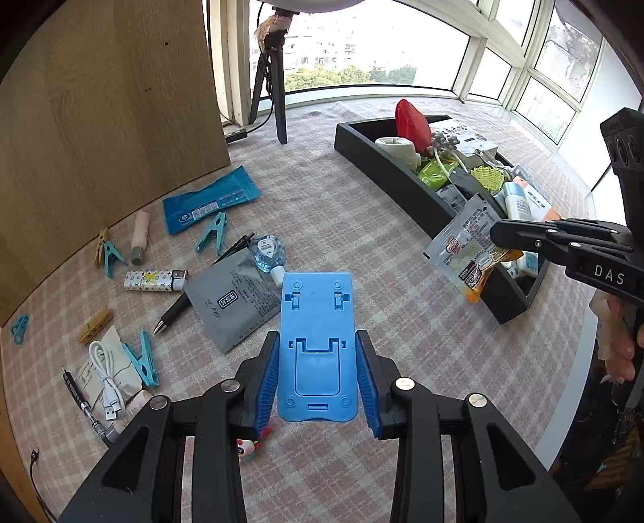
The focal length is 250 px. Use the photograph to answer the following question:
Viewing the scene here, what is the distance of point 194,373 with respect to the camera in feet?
0.60

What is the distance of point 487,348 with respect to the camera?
0.22m

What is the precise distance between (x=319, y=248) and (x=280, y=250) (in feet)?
0.14

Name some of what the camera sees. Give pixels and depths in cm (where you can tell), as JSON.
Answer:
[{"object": "blue packet", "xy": [209, 200], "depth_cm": 27.7}, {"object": "lighter", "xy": [155, 280], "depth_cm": 21.1}, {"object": "pen", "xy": [172, 315], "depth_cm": 19.9}, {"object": "grey sachet", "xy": [233, 306], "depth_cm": 20.6}, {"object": "tripod", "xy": [275, 80], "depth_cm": 28.3}, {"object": "white cable", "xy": [107, 374]}]

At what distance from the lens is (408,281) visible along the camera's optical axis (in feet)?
0.82

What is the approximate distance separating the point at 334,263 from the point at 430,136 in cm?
28.2

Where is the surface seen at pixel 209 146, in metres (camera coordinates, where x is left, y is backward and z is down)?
(0.149, -0.282, -0.172)

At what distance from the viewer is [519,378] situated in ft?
0.65

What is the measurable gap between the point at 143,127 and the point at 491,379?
49.2 cm

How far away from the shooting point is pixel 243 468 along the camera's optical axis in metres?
0.15

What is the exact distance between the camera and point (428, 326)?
0.23 metres

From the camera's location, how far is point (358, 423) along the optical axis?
17.6cm

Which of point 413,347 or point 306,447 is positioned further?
point 413,347

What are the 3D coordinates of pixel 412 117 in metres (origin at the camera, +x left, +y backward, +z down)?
(-0.144, -0.304, -0.238)

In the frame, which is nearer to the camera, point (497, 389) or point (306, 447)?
point (306, 447)

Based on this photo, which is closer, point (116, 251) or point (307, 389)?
point (307, 389)

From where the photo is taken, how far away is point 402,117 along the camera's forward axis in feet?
1.00

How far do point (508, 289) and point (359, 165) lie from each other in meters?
0.26
